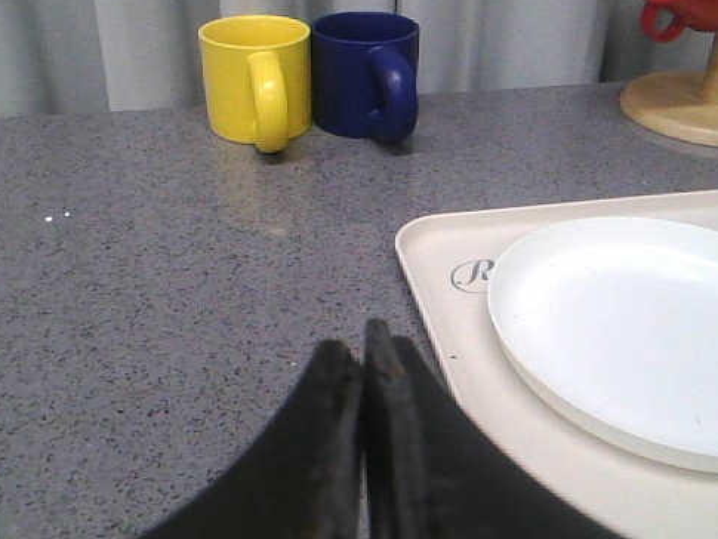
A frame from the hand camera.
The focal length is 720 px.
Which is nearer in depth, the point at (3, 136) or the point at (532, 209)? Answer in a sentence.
The point at (532, 209) is closer to the camera.

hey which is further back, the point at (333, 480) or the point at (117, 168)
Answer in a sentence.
The point at (117, 168) sits farther back.

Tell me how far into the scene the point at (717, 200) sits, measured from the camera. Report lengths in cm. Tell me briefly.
Roughly 48.8 cm from the viewpoint.

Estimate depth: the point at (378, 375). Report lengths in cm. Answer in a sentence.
It's about 10.7 cm away.

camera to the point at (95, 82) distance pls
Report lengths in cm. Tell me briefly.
About 64.1 cm.

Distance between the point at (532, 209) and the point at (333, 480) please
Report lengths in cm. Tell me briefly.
41.6 cm

